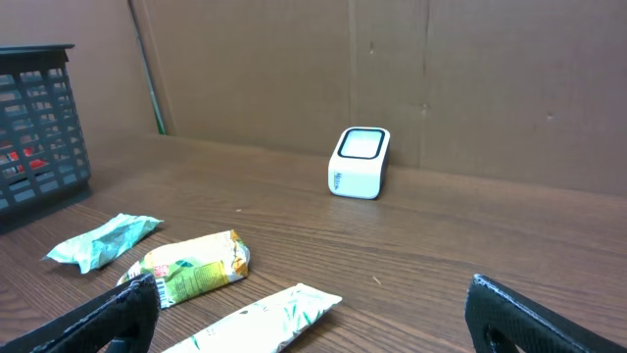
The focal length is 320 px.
Would denying that the white barcode scanner is to the left of the packet at 199,264 be a mistake?
No
Going sideways from the right border of the picture to the packet at 199,264, would the path cross the white barcode scanner's horizontal position?
Yes
If a gradient fades the image to black at its top edge, which of the packet at 199,264 or the white barcode scanner would be dimmed more?
The white barcode scanner
If y increases upward from the bottom of the image, is the y of the packet at 199,264 minus the y of the white barcode scanner negative or positive?
Negative
